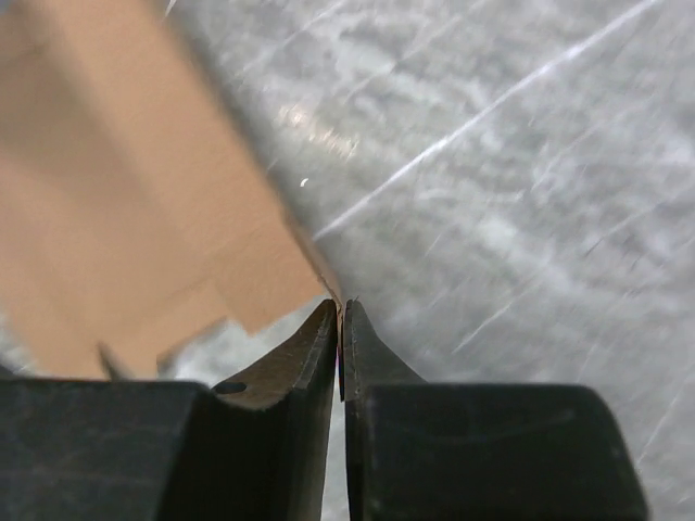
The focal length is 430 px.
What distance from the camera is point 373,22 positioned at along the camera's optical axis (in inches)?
7.30

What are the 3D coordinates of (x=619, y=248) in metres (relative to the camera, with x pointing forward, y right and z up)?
(0.185, 0.115, 0.004)

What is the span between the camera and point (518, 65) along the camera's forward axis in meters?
0.184

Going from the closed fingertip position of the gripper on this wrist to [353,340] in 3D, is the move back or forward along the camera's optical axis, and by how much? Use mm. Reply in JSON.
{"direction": "back", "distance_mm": 44}

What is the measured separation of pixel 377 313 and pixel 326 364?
0.101 meters

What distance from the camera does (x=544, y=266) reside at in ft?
0.612

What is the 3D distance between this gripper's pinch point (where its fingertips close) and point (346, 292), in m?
0.041

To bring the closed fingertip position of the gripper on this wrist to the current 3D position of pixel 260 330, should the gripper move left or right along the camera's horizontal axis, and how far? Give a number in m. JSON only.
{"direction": "left", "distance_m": 0.037}

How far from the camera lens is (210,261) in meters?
0.183

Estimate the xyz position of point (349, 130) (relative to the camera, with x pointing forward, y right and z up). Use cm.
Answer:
(18.7, -0.3, 5.6)

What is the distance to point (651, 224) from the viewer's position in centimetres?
18.4

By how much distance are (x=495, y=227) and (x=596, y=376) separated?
0.262 feet

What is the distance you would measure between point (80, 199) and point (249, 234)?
0.264 feet

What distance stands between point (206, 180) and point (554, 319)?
0.533 feet

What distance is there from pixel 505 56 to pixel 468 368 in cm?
13.7

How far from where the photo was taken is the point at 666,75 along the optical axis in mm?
182

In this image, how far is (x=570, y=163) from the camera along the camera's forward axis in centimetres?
18.4

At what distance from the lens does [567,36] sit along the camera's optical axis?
182 millimetres

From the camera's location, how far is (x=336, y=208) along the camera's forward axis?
7.44 inches

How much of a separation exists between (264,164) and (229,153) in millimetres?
16

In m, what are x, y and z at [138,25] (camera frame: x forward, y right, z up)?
(0.180, -0.092, 0.099)

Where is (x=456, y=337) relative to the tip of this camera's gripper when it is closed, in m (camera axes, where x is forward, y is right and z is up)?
(0.040, 0.050, -0.016)
